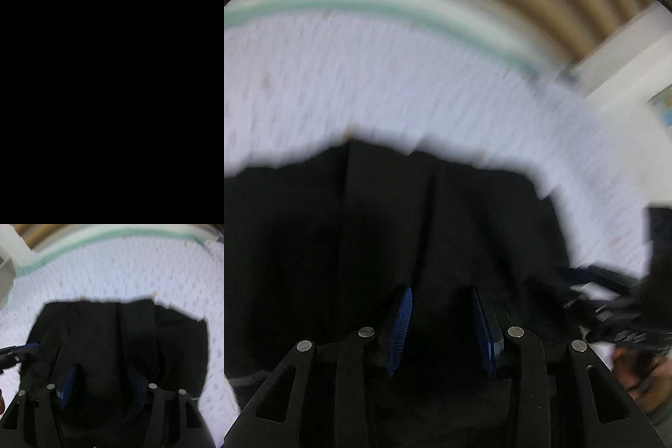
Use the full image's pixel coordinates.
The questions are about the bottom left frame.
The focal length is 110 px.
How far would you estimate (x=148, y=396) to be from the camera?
0.07 m

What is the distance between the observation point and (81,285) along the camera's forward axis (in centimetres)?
30.8

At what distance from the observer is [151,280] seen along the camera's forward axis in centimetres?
24.3

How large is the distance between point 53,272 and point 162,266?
0.51 meters

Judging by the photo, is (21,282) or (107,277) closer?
(107,277)

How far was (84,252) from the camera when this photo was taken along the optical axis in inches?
16.31

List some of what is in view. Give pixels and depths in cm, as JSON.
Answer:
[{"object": "white dotted bedsheet", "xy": [136, 272], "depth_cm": 26.8}]

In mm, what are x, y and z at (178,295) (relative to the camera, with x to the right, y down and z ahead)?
(161, -96, 205)

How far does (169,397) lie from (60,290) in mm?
422

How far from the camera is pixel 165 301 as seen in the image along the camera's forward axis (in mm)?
210

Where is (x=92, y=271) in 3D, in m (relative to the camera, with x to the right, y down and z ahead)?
(-0.066, -0.236, 0.327)

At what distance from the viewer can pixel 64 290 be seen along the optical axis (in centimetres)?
32.7

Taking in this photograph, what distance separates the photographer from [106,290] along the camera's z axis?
0.27 m

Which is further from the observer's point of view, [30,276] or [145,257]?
[30,276]

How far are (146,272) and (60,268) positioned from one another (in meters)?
0.43

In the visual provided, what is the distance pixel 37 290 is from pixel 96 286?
375 mm

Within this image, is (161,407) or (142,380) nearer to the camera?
(161,407)

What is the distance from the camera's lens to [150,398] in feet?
0.23
